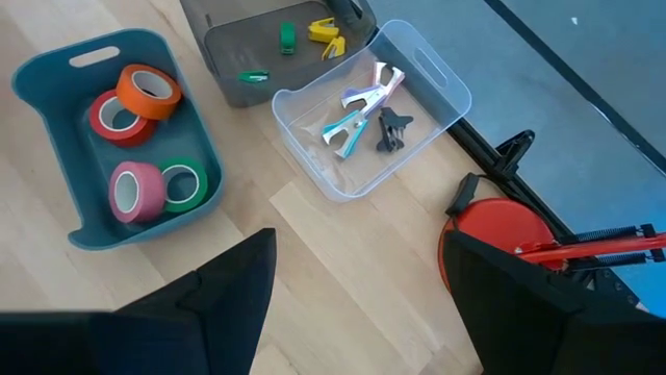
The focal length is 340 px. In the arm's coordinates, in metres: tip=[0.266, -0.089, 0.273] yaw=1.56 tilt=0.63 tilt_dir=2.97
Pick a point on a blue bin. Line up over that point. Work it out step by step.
Blue bin: pixel (56, 86)
Where the gripper would land: (311, 267)
Gap right in the image ~ -0.271 m
Gap up in the image ~ 0.176 m
Image right, in the arm's axes = (cos(yaw), sin(yaw)) = (cos(1.56), sin(1.56)) = (0.011, 1.000)
Image up, in the arm's axes = (-sin(yaw), cos(yaw)) = (-1.000, 0.011)
Move = gap right * image right + gap up * image up = -0.271 * (0.011, 1.000) + 0.176 * (-1.000, 0.011) = (-0.179, -0.269) m
Target = tip + move = (0.266, -0.089) + (-0.179, -0.269) = (0.087, -0.358) m
Length of the move = sqrt((-0.179)**2 + (-0.269)**2) = 0.323 m
Lined up before moving (within 0.02 m)? 0.323 >= 0.02, so no
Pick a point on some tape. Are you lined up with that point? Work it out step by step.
Tape: pixel (147, 89)
Where the gripper would land: (311, 267)
Gap right in the image ~ -0.191 m
Gap up in the image ~ 0.192 m
Image right, in the arm's axes = (cos(yaw), sin(yaw)) = (cos(1.56), sin(1.56)) = (0.011, 1.000)
Image up, in the arm's axes = (-sin(yaw), cos(yaw)) = (-1.000, 0.011)
Move = gap right * image right + gap up * image up = -0.191 * (0.011, 1.000) + 0.192 * (-1.000, 0.011) = (-0.194, -0.189) m
Target = tip + move = (0.266, -0.089) + (-0.194, -0.189) = (0.072, -0.278) m
Length of the move = sqrt((-0.194)**2 + (-0.189)**2) = 0.271 m
Lined up (within 0.02 m)? 0.271 >= 0.02, so no
